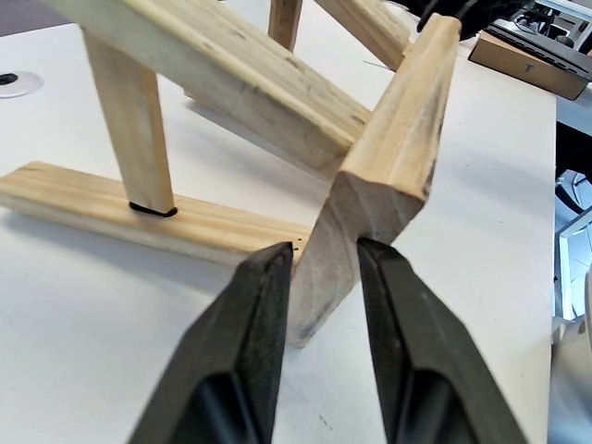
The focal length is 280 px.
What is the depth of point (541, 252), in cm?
27.1
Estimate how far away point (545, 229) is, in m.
0.294
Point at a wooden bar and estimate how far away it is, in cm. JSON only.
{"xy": [379, 191], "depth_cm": 8.2}
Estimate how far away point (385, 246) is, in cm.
8.5
